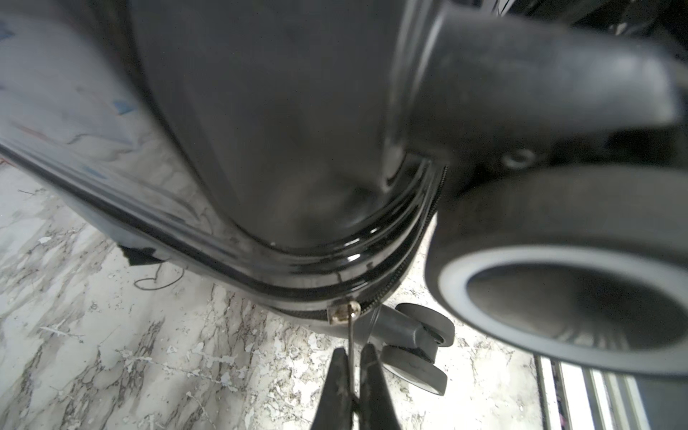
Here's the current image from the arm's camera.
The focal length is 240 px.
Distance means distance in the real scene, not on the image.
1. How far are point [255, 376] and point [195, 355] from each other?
6.2 cm
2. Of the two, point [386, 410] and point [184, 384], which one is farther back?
point [184, 384]
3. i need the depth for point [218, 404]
21.3 cm
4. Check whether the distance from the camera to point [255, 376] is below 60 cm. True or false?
true
